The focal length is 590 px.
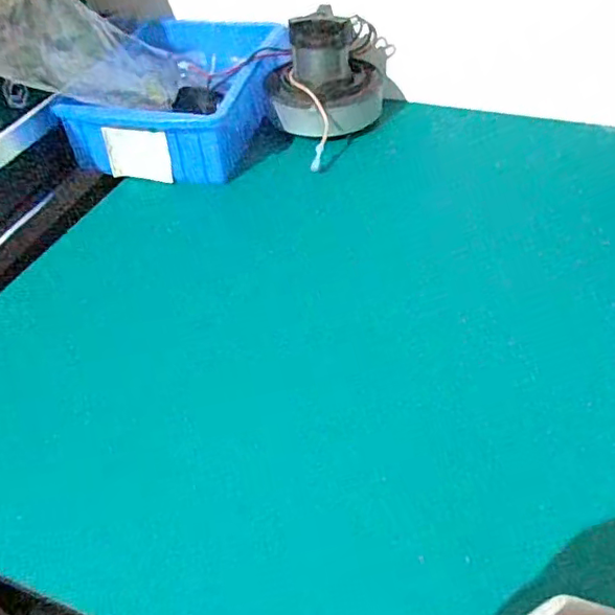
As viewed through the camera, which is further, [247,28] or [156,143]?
[247,28]

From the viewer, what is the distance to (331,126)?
60.2 cm

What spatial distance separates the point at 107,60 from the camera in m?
0.587

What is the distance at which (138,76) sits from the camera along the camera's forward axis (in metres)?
0.618

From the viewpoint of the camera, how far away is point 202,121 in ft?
1.796

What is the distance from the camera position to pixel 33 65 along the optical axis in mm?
516

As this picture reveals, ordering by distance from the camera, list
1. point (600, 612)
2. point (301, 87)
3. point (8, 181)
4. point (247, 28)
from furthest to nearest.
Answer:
1. point (247, 28)
2. point (301, 87)
3. point (8, 181)
4. point (600, 612)

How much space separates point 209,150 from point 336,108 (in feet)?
0.496

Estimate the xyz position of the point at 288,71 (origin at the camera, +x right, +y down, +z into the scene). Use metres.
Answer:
(-0.021, -0.251, 0.623)

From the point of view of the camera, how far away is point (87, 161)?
1.972 feet

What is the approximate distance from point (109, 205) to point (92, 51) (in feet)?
0.501

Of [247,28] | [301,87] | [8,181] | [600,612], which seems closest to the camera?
[600,612]

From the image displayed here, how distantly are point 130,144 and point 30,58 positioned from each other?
110 mm

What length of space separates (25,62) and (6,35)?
26 mm

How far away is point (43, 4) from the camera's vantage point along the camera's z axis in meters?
0.535

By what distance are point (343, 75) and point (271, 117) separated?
9.0 cm

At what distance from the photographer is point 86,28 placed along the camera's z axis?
569 millimetres

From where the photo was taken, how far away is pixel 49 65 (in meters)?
0.528

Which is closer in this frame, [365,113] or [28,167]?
[28,167]

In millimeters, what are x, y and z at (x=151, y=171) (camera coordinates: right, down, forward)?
(-161, -140, 603)

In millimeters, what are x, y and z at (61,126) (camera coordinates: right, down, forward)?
(-240, -177, 572)

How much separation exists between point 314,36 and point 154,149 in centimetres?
19.8
